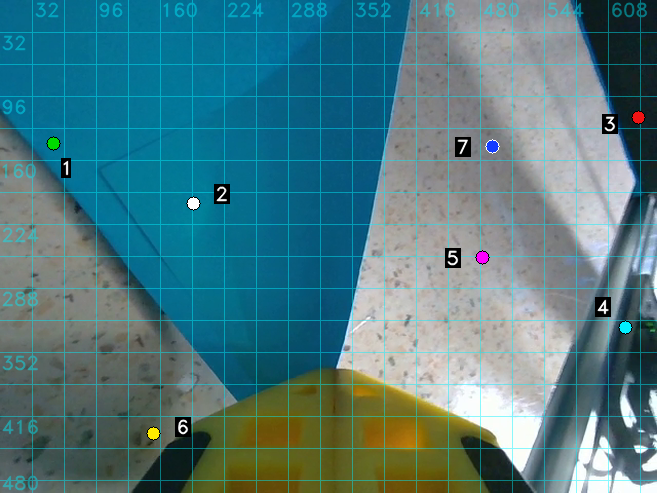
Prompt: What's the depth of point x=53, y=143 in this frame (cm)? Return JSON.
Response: {"estimate_cm": 8.5}

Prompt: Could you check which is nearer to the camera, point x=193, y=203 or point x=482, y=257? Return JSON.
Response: {"estimate": "point x=193, y=203"}

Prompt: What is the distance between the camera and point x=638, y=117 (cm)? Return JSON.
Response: {"estimate_cm": 52.0}

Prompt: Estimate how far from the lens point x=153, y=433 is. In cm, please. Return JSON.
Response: {"estimate_cm": 8.8}

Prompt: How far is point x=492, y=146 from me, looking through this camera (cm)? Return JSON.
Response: {"estimate_cm": 23.5}

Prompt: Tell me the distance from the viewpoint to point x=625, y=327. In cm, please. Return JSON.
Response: {"estimate_cm": 32.4}

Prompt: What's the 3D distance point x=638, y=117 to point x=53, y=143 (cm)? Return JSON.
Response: {"estimate_cm": 65.4}

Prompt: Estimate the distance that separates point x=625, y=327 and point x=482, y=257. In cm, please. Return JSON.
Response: {"estimate_cm": 21.6}

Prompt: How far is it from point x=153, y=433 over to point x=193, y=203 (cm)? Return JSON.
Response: {"estimate_cm": 5.3}

